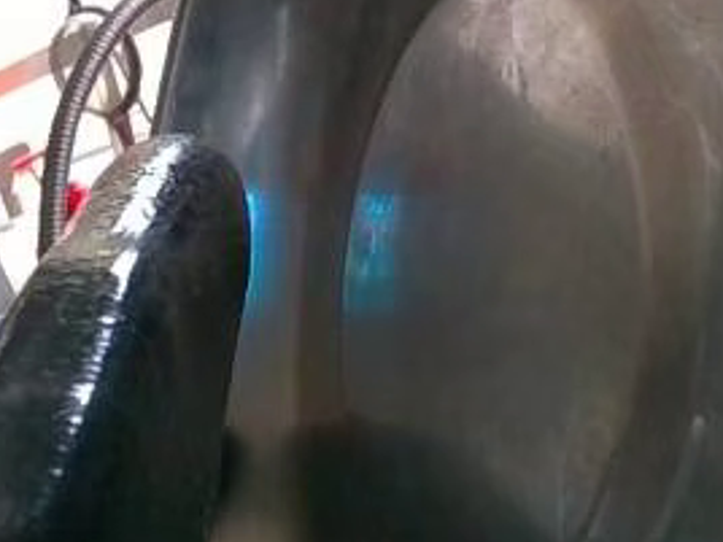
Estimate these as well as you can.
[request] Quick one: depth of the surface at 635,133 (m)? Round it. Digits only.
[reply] 0.11
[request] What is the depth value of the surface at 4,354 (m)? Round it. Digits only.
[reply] 0.07
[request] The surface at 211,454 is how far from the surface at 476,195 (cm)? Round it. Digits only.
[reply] 7
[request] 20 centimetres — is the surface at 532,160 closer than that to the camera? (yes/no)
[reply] Yes.
